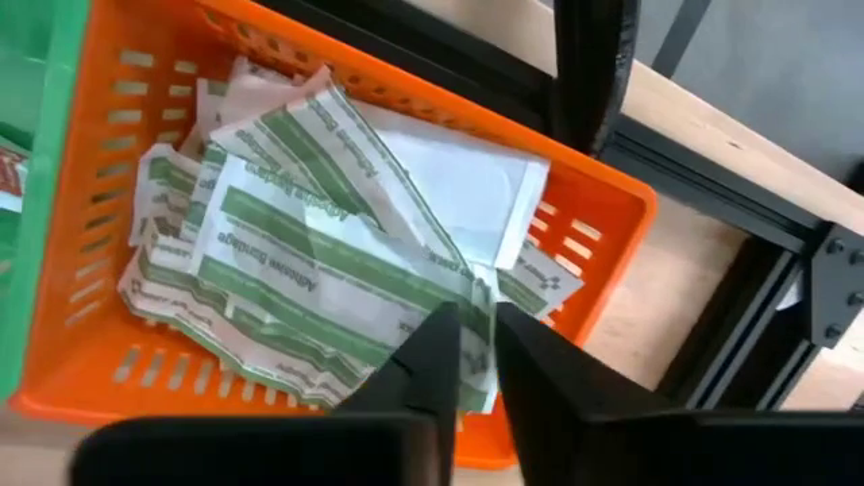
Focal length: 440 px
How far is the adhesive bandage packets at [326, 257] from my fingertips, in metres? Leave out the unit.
0.043
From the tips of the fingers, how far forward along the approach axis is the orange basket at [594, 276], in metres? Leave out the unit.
0.034
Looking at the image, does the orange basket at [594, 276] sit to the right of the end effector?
yes
